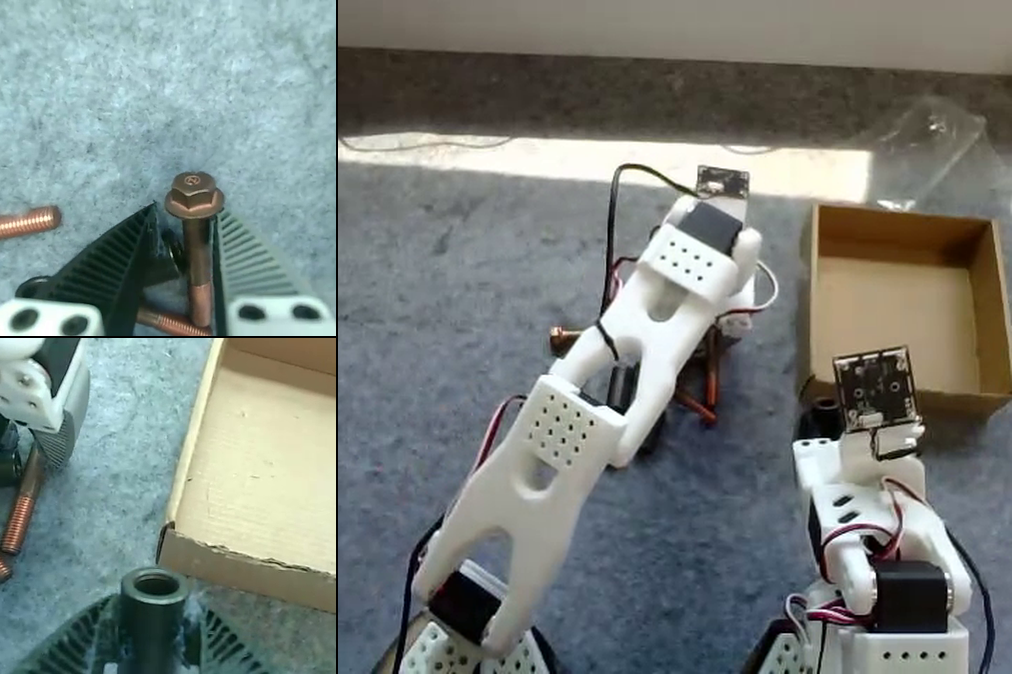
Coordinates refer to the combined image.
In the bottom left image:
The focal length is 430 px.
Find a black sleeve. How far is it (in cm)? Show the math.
Pixel: (152, 653)
Endpoints: (119, 635), (183, 638)
Span in the image = √((183 − 119)² + (638 − 635)²) = 64 px
Physical span ≈ 1.7 cm
Depth = focal length × physical span / span in the image = 430 × 1.7 / 64 = 11.4 cm
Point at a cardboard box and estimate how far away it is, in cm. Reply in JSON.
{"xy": [288, 579], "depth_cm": 17.5}
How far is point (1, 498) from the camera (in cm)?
21.2
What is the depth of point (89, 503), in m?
0.216
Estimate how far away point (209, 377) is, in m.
0.191
